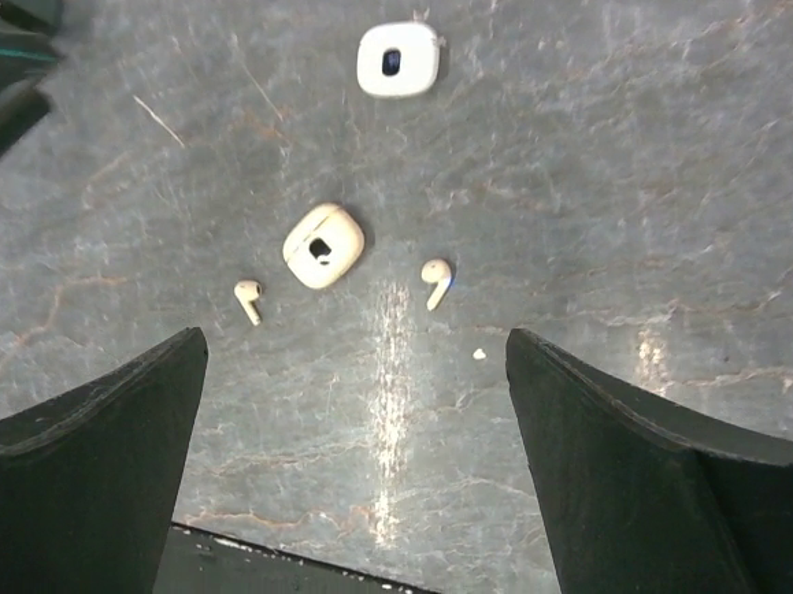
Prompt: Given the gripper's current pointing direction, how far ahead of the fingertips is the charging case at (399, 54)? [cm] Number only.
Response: 23.6

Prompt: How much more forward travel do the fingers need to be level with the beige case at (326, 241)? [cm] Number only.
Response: 15.4

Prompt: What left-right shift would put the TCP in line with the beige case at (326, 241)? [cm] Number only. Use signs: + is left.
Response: +1.9

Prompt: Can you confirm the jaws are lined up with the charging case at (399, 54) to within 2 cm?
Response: nope

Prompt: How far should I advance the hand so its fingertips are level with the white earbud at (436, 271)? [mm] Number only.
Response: 130

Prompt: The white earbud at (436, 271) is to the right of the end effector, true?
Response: yep

